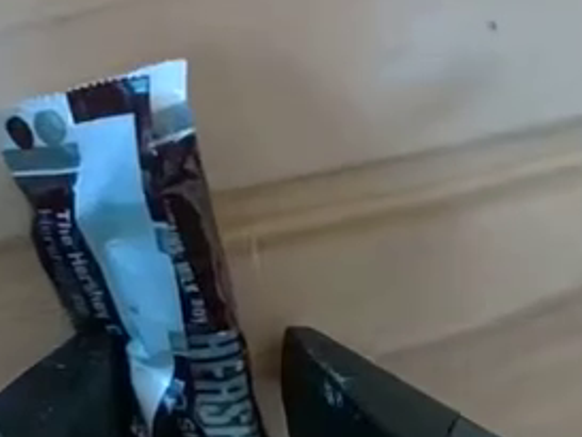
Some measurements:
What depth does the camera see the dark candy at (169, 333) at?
It's roughly 9.2 cm from the lens.
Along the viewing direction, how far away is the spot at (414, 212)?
Depth: 10.3 cm.
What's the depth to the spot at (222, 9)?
8.9 cm from the camera.
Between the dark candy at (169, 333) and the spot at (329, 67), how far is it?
My estimate is 4.1 cm.
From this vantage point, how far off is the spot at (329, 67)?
I'd estimate 9.4 cm.
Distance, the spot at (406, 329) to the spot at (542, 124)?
About 3.4 cm apart.
